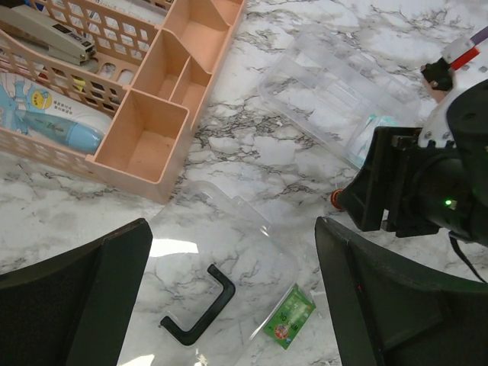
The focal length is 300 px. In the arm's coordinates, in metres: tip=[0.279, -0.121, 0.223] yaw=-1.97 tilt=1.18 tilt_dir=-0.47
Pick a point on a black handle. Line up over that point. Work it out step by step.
Black handle: at (187, 338)
Where the gripper would land: (210, 256)
Error right in the image ≈ -0.023 m
Error up in the image ≈ -0.082 m
Image right, in the arm's axes = (cos(yaw), sin(yaw)) = (cos(-1.97), sin(-1.97)) = (-0.389, -0.921)
Image up, in the arm's axes = (-sin(yaw), cos(yaw)) = (0.921, -0.389)
Move = error right · image right + error up · image up = -0.023 · (-0.389, -0.921) + (-0.082) · (0.921, -0.389) = (-0.067, 0.053) m
Target = tip + move = (0.279, -0.121) + (-0.067, 0.053) = (0.212, -0.068) m
Length of the move = √((-0.067)² + 0.053²) = 0.085 m
Already lined up (within 0.02 m)? 0.085 ≥ 0.02, so no
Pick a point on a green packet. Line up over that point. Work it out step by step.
Green packet: at (293, 312)
Where the gripper would land: (210, 256)
Error right in the image ≈ 0.091 m
Error up in the image ≈ -0.061 m
Image right, in the arm's axes = (cos(yaw), sin(yaw)) = (cos(-1.97), sin(-1.97)) = (-0.389, -0.921)
Image up, in the arm's axes = (-sin(yaw), cos(yaw)) = (0.921, -0.389)
Move = error right · image right + error up · image up = 0.091 · (-0.389, -0.921) + (-0.061) · (0.921, -0.389) = (-0.092, -0.060) m
Target = tip + move = (0.279, -0.121) + (-0.092, -0.060) = (0.187, -0.181) m
Length of the move = √((-0.092)² + (-0.060)²) = 0.110 m
Already lined up (within 0.02 m)? 0.110 ≥ 0.02, so no
